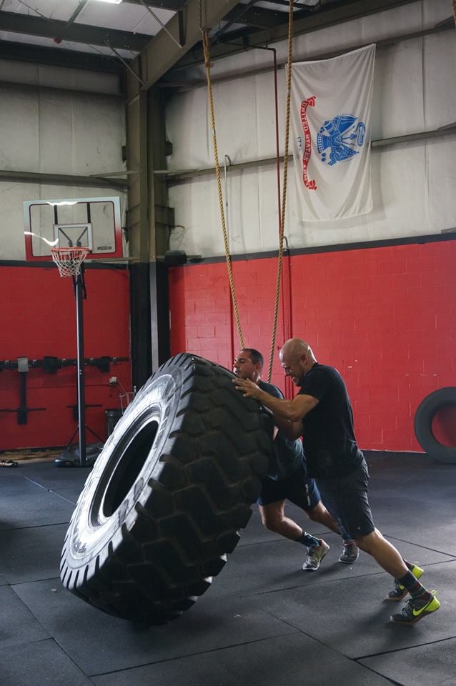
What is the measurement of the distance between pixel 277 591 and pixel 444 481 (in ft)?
12.0

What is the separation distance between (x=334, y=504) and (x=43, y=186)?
7.76m

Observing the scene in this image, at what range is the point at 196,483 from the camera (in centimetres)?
304

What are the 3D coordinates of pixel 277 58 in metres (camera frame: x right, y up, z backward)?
(0.66, 3.81, -9.52)

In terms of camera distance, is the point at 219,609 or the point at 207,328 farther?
the point at 207,328

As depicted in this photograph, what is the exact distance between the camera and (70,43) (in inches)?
387

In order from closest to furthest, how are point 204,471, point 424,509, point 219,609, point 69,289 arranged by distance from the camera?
point 204,471 < point 219,609 < point 424,509 < point 69,289

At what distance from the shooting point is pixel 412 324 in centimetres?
859

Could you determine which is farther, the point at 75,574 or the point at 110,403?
the point at 110,403

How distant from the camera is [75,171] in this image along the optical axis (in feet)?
33.7

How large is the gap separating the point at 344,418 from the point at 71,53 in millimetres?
8309

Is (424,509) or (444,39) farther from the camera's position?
(444,39)

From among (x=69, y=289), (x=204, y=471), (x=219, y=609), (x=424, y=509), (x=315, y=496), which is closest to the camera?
(x=204, y=471)

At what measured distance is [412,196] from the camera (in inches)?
340

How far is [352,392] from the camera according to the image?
898 cm

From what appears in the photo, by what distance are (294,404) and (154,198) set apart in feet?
23.9

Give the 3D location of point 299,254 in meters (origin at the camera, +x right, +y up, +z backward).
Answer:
(0.94, 1.16, -9.33)

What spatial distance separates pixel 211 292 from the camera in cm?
998

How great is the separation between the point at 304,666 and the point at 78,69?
9.39 metres

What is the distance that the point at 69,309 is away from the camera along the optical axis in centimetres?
1002

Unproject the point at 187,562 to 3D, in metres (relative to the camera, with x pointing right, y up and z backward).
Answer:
(-0.17, -0.94, -3.06)

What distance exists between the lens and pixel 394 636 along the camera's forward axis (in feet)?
10.5

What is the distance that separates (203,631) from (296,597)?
0.65 metres
